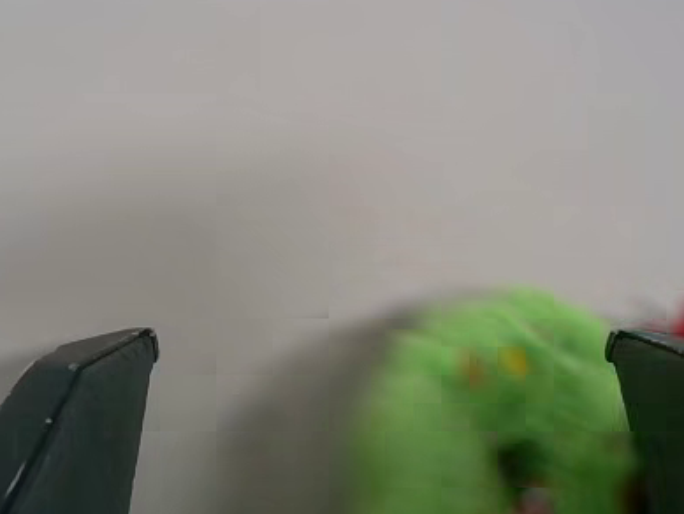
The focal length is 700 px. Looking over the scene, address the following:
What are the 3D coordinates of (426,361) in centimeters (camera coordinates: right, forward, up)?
(1.4, 11.3, -1.7)

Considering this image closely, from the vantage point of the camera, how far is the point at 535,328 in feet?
0.393

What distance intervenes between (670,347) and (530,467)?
3.0 centimetres

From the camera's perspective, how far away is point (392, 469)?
0.102 m

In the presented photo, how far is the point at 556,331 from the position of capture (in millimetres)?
121

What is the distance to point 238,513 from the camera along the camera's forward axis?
0.337 ft

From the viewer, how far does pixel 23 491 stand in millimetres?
60

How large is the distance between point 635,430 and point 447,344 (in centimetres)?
3.2

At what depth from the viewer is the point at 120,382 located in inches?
3.37

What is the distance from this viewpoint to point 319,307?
131 millimetres

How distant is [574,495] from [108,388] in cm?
7.2

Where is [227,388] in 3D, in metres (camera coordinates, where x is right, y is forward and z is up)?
(-0.019, 0.115, -0.022)

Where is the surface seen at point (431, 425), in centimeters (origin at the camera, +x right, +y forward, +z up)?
(1.4, 10.7, -2.6)

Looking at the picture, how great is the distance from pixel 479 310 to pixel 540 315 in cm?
1.1

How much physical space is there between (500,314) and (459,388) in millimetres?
17

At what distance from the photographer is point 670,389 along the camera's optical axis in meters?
0.087

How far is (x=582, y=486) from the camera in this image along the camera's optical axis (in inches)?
4.23
